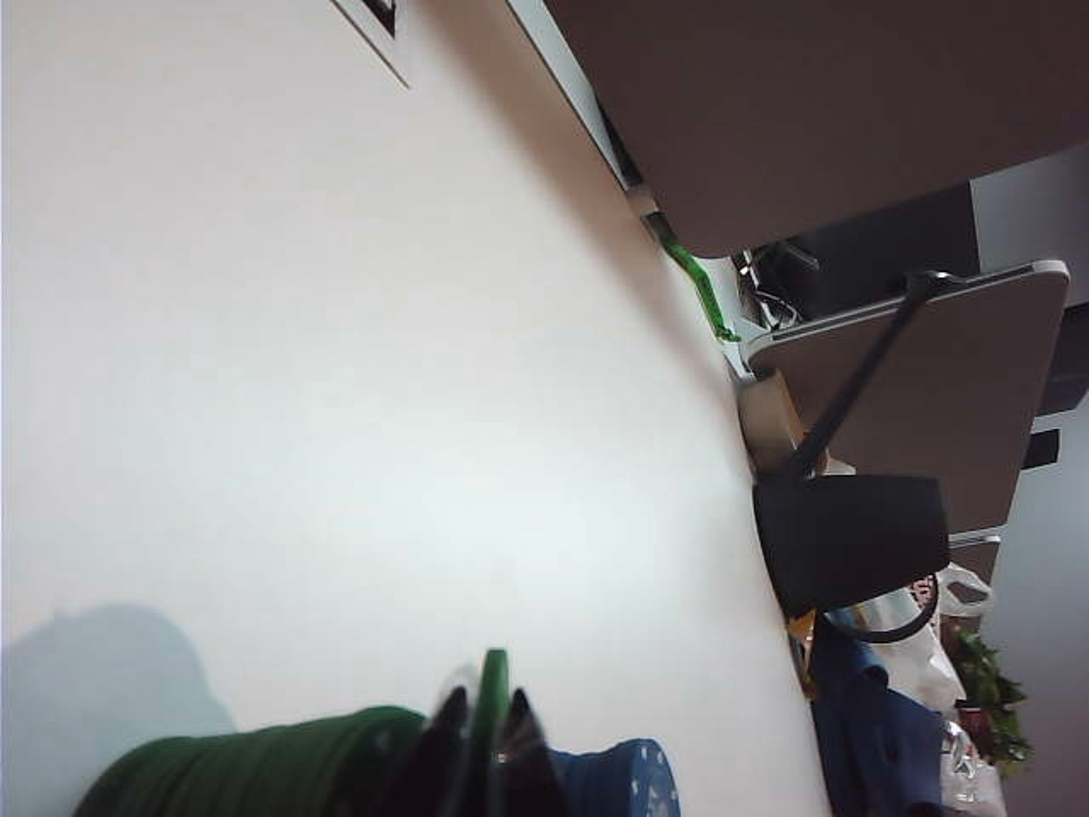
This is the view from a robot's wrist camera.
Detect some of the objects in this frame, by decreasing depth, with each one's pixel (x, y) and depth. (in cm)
1. green potted plant: [989, 715]; 160.9 cm
2. white plastic bag: [970, 785]; 101.2 cm
3. blue fabric: [880, 748]; 75.7 cm
4. green plastic strip: [689, 264]; 74.9 cm
5. blue fabric: [632, 778]; 19.3 cm

